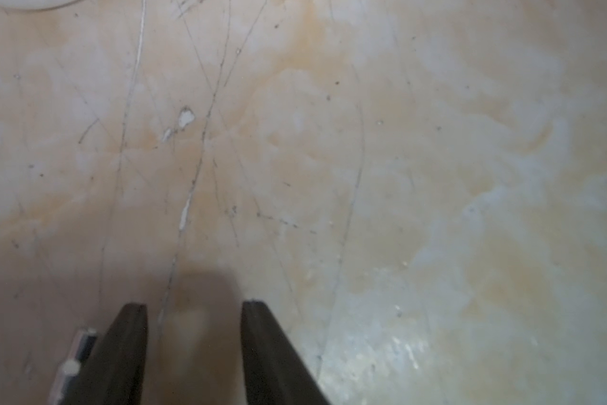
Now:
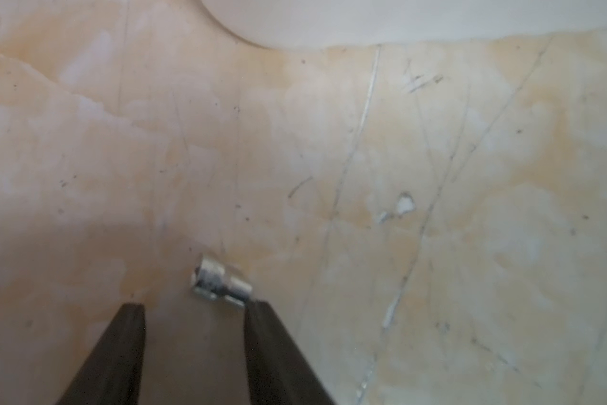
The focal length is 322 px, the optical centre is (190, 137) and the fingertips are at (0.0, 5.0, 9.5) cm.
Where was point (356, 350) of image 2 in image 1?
[159, 257]
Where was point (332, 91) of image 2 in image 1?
[107, 35]
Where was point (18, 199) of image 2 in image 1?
out of view
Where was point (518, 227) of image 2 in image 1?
[284, 107]
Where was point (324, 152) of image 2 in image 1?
[106, 92]
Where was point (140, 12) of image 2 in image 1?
out of view
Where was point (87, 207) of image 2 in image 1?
out of view
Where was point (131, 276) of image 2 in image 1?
out of view
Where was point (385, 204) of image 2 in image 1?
[168, 123]
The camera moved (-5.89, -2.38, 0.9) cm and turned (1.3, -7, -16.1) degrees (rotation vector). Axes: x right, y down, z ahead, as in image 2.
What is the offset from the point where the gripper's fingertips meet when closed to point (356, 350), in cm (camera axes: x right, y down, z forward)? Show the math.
Match in image 1: (159, 257)
Lens distortion: small
Without the rotation = (159, 257) rotated by (-1.3, 7, 16.1) degrees = (165, 256)
Parallax in x = 165 - 356 = -191 px
Pixels from centre = 165 - 190 = -25 px
Depth = (focal length × move right - pixels from centre × move ahead) / parallax = (322 × (-5.89) - (-25) × 0.9) / (-191) = (-1896.58 - (-22.5)) / (-191) = -1874.08 / (-191) = 9.8 cm
Right of the camera ≈ 5.1 cm
Down from the camera ≈ 6.1 cm
Offset = (right, down, depth) - fingertips = (5.1, 6.1, 9.8) - (0.0, 5.0, 9.5) = (5.1, 1.1, 0.3) cm
Between the fingers? no
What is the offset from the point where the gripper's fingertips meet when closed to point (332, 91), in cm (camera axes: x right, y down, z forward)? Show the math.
Match in image 1: (107, 35)
Lens distortion: small
Without the rotation = (107, 35) rotated by (-1.3, 7, 16.1) degrees = (177, 32)
Parallax in x = 177 - 332 = -155 px
Pixels from centre = 177 - 190 = -13 px
Depth = (focal length × move right - pixels from centre × move ahead) / parallax = (322 × (-5.89) - (-13) × 0.9) / (-155) = (-1896.58 - (-11.7)) / (-155) = -1884.88 / (-155) = 12.2 cm
Right of the camera = (x - centre x) × depth / focal length = (332 - 190) × 12.2 / 322 = 5.4 cm
Down from the camera = (y - centre y) × depth / focal length = (91 - 137) × 12.2 / 322 = -1.7 cm
Offset = (right, down, depth) - fingertips = (5.4, -1.7, 12.2) - (0.0, 5.0, 9.5) = (5.4, -6.7, 2.7) cm
Between the fingers? no
